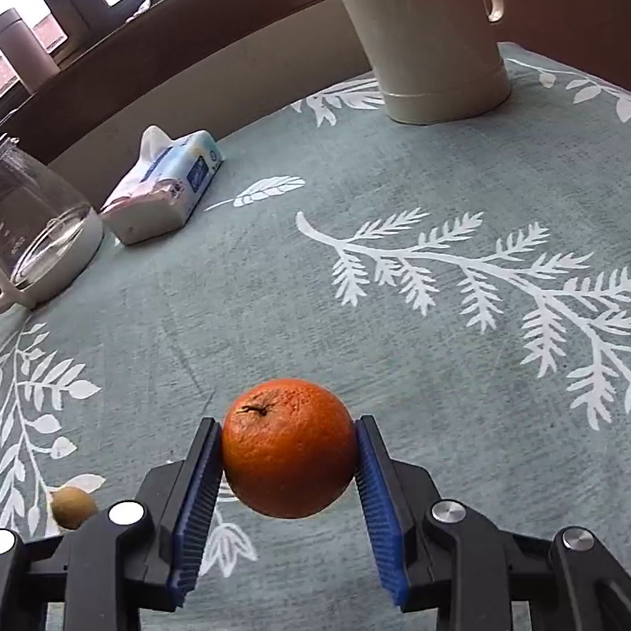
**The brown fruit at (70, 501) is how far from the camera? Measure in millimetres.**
It's about 203 millimetres away.

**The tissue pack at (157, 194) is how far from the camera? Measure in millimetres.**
It's about 393 millimetres away.

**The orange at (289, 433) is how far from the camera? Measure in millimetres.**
It's about 105 millimetres away.

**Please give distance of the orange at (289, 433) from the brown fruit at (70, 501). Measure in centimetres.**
Estimated: 17.0 centimetres.

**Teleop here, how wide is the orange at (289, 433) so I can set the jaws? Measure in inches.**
I'd put it at 1.4 inches.

